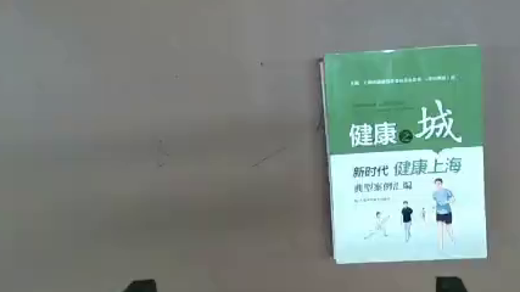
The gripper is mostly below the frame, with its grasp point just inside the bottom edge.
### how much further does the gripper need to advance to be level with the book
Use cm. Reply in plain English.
The forward distance from the fingertips along the tool axis to the book is 37.4cm.

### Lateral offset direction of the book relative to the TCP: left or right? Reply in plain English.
Aligning the TCP with the book requires a shift to the right.

